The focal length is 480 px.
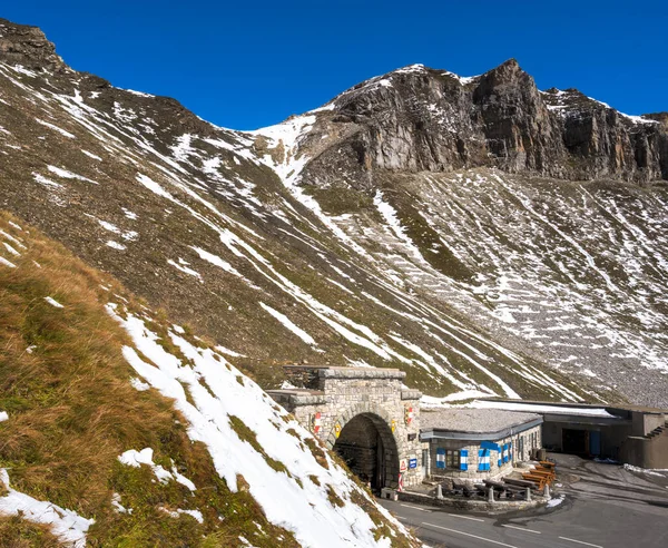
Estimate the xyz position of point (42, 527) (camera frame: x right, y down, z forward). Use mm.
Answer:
(-2872, 2499, 4758)

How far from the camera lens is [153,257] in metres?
39.7

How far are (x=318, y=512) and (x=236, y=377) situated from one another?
4.62 m

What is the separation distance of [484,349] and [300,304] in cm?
2740

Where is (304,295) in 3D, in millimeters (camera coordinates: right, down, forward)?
(-3091, 2275, 50531)

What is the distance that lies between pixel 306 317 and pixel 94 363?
37126 mm

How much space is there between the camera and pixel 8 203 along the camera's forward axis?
3650 centimetres

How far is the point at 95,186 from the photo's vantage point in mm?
47344

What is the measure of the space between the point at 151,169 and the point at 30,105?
696 inches

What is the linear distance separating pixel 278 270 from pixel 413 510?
3237 centimetres

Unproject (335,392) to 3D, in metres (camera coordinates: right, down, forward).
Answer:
(0.08, 5.75, 23.38)

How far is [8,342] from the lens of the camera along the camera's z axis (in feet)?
20.9

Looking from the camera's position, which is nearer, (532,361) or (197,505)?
(197,505)

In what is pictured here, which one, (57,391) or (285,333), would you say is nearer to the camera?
(57,391)

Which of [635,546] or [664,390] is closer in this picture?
[635,546]

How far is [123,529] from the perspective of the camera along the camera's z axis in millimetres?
5480

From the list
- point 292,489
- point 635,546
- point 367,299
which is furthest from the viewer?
point 367,299

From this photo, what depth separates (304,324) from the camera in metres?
42.7

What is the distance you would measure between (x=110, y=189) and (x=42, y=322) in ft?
151

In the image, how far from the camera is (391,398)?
27266 mm

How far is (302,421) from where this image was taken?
21016 millimetres

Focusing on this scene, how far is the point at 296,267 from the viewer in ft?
189

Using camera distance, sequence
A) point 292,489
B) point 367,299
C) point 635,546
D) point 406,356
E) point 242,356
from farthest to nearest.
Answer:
1. point 367,299
2. point 406,356
3. point 242,356
4. point 635,546
5. point 292,489
